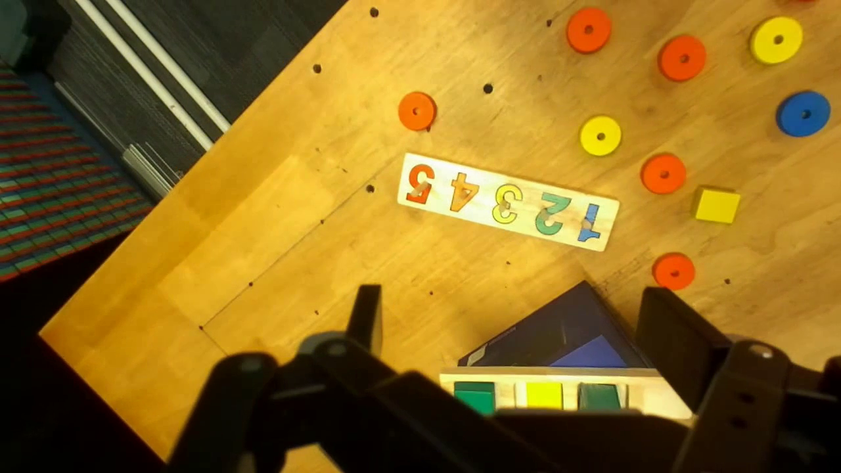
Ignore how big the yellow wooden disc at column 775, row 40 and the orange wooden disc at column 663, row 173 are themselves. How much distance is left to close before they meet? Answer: 3.9 inches
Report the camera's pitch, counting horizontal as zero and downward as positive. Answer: 70 deg
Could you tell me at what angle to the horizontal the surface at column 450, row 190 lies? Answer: 1 deg
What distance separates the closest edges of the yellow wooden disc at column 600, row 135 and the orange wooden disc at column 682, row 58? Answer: 2.2 inches
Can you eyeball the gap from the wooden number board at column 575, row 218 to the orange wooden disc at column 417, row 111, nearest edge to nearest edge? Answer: 0.9 inches
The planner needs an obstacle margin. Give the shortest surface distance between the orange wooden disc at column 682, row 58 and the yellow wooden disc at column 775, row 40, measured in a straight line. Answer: 1.4 inches
